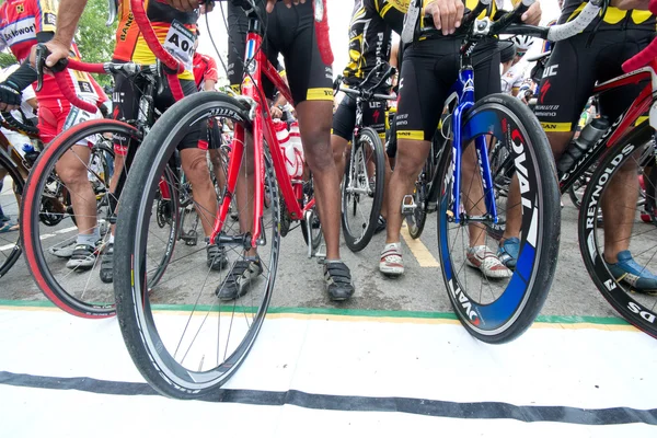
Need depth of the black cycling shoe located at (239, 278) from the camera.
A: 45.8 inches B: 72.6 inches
A: 45.8 inches
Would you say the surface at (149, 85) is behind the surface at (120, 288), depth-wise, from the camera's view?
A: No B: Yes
B: Yes
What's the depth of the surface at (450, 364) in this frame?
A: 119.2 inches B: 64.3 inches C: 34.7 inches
C: 34.7 inches
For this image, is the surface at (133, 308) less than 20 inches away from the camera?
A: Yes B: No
B: No
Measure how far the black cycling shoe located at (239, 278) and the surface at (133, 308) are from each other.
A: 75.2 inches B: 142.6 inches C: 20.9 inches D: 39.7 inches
C: 20.9 inches
